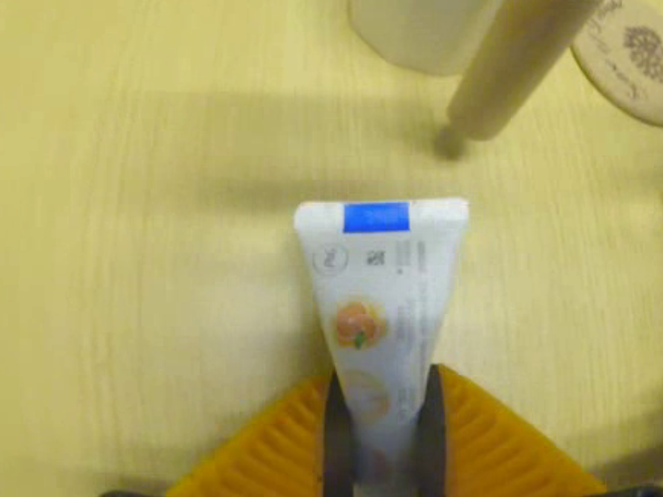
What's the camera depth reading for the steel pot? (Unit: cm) I can't find the steel pot in this picture.
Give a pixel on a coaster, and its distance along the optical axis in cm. (637, 61), 20.3 cm
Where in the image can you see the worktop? (19, 121)
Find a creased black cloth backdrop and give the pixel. I can't see the creased black cloth backdrop here.
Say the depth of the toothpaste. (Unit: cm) 10.7 cm
